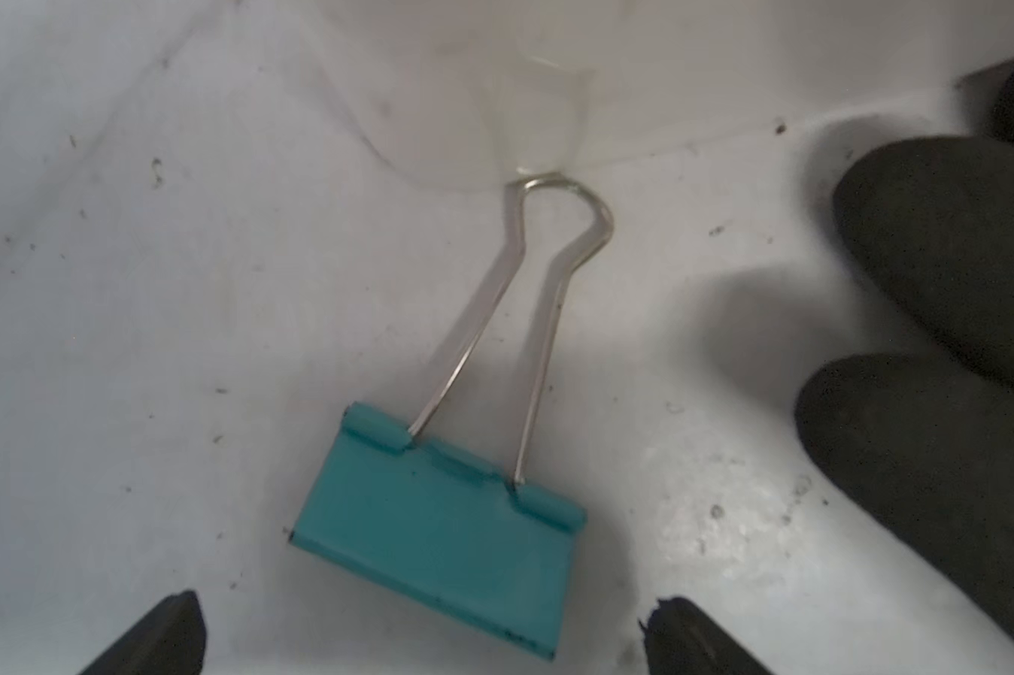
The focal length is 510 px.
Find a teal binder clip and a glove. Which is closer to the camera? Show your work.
Teal binder clip: at (441, 525), depth ≈ 9.6 cm
Glove: at (997, 456), depth ≈ 6.6 cm
Comparison: 6.6 < 9.6
Closer: glove
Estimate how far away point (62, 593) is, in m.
0.116
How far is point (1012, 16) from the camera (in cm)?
9.2
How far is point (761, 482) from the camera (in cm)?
10.2
